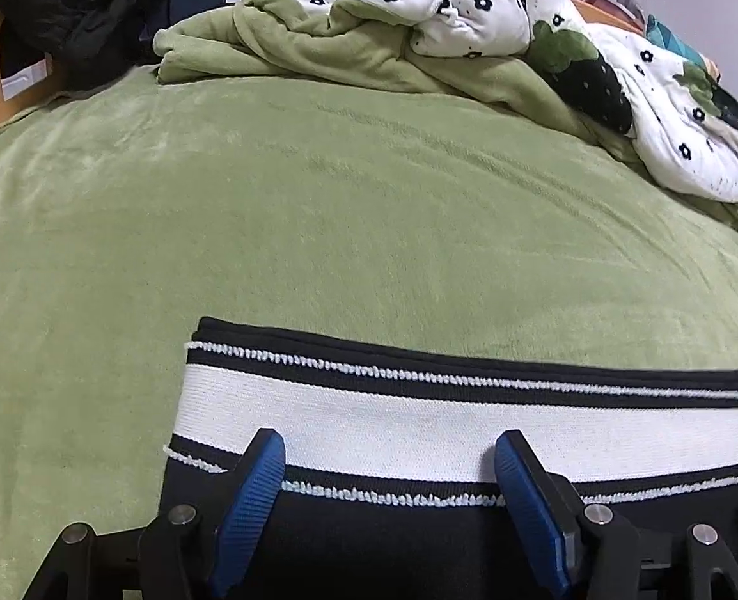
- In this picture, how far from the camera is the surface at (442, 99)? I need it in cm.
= 48.6
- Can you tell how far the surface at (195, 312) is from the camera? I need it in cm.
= 19.0
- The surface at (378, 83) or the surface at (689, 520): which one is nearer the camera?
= surface at (689, 520)
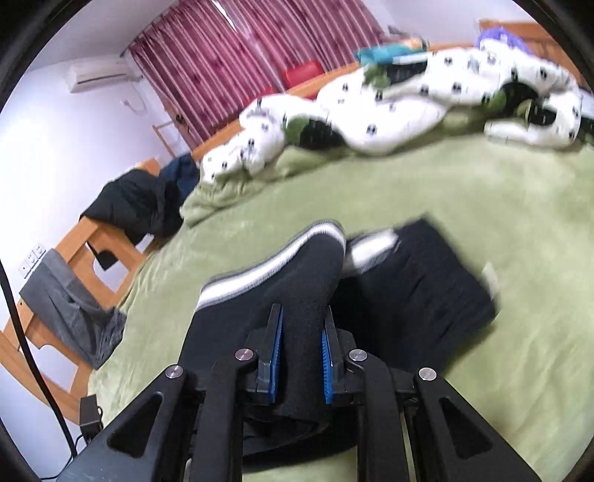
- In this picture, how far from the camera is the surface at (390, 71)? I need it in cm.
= 44.3
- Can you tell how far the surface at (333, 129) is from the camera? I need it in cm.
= 55.5
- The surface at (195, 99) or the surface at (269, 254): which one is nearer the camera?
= surface at (269, 254)
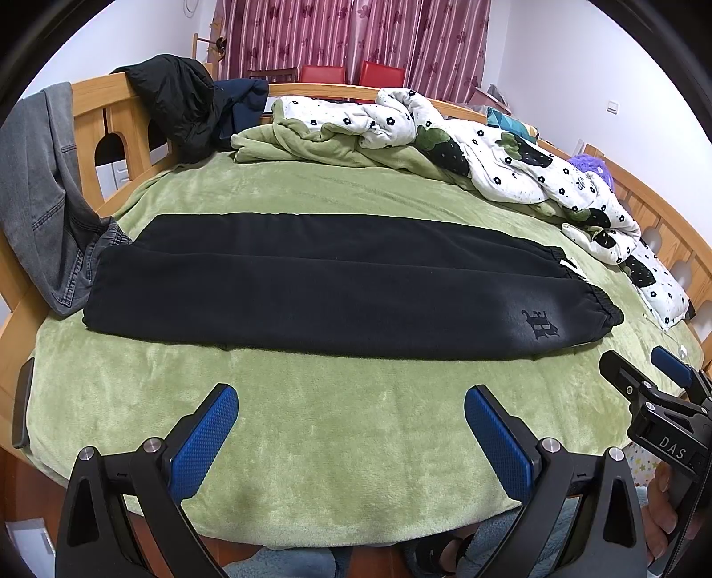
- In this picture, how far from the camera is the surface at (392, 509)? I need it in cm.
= 19.2
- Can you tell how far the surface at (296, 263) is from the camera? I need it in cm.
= 35.5
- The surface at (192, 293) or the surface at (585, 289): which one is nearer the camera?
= surface at (192, 293)
